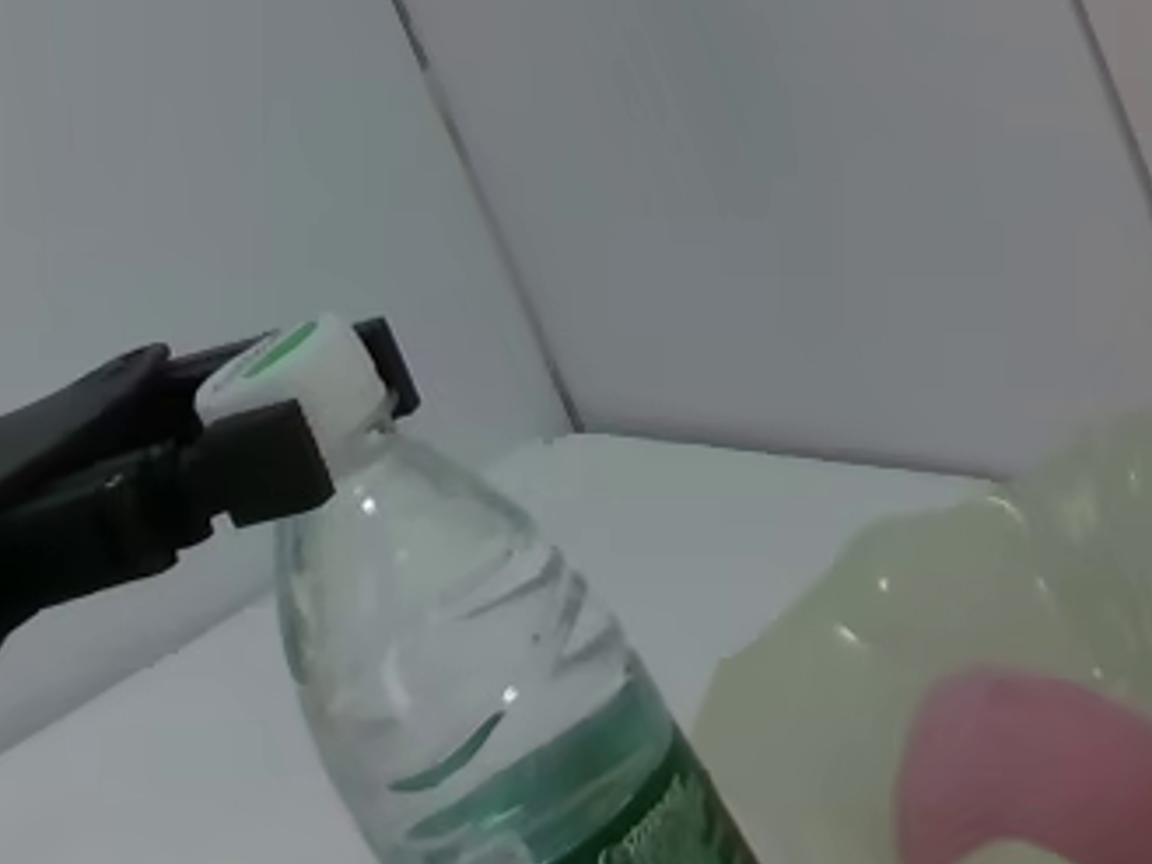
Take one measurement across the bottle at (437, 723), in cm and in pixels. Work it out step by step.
Actual size ≈ 6.0 cm
Endpoints: (332, 785), (617, 620)
Size in pixels = √((617 − 332)² + (785 − 620)²) = 329 px
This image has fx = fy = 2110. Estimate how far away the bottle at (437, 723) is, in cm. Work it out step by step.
Depth = focal length × actual size / size in pixels = 2110 × 6.0 / 329 = 38.5 cm
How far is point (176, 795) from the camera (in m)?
0.766
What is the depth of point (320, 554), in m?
0.382
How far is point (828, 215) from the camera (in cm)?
75.6
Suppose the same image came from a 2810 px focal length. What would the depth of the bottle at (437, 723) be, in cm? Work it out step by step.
Depth = focal length × actual size / size in pixels = 2810 × 6.0 / 329 = 51.2 cm
